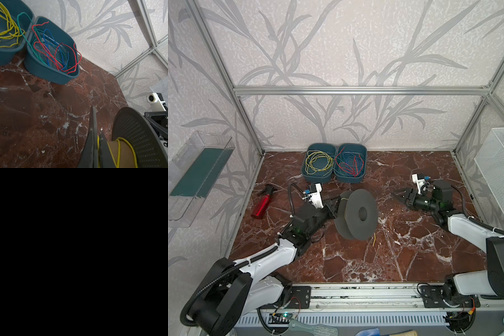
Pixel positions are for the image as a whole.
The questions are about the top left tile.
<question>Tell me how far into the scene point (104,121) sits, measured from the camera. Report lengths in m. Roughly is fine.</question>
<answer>It's about 0.40 metres away.</answer>
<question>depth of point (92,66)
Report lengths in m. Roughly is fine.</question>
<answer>Close to 0.61 metres.</answer>
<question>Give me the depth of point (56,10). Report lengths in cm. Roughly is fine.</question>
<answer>Roughly 42 centimetres.</answer>
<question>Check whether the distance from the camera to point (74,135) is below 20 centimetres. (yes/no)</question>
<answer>No.</answer>
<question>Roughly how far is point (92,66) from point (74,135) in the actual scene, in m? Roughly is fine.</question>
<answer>About 0.43 metres.</answer>
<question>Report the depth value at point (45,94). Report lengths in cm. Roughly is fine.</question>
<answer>Maybe 29 centimetres.</answer>
